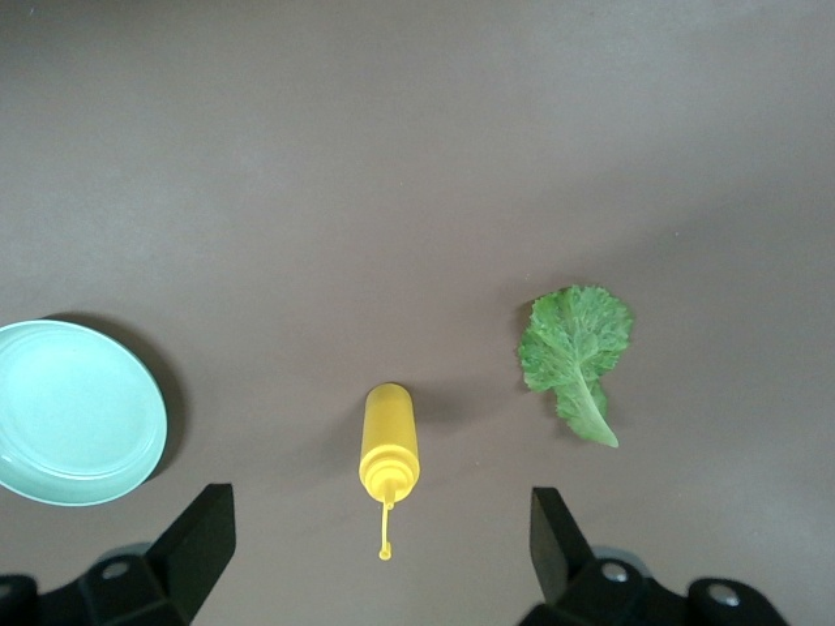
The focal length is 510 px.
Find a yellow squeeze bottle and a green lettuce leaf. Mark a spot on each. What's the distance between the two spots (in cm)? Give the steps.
Yellow squeeze bottle: pixel (389, 466), depth: about 38.4 cm
Green lettuce leaf: pixel (576, 338), depth: about 49.8 cm
Gap in the image plane: about 20.0 cm
Depth gap = 49.8 - 38.4 = 11.4 cm
Total distance = sqrt(gap in the image plane^2 + depth gap^2) = sqrt(20.0^2 + 11.4^2) = 23.0 cm
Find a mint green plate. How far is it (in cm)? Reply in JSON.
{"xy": [82, 410], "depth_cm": 50.8}
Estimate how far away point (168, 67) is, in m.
0.437
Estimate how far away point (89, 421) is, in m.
0.512
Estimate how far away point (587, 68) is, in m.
0.454
